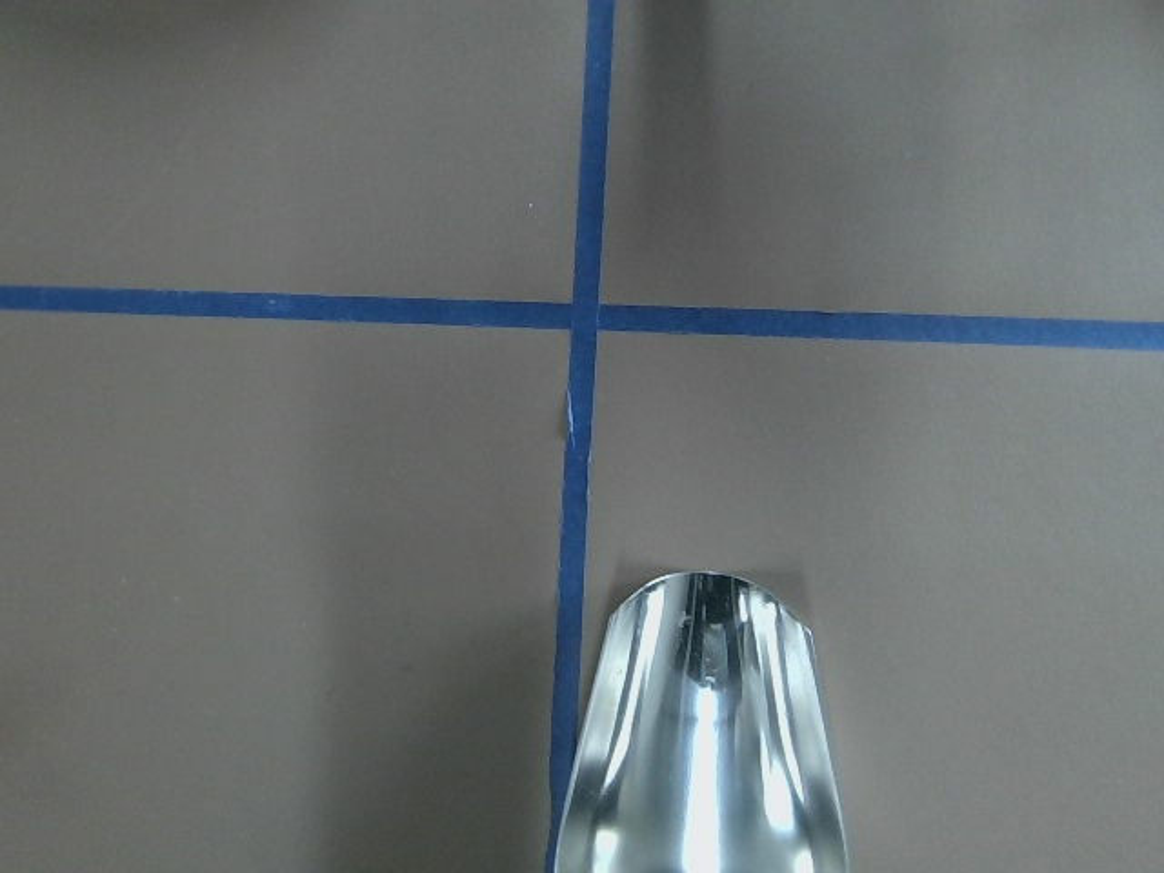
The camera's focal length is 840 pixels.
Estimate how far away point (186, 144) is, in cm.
33.7
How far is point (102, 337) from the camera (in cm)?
34.0
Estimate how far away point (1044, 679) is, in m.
0.311
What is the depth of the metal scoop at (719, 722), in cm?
30.1
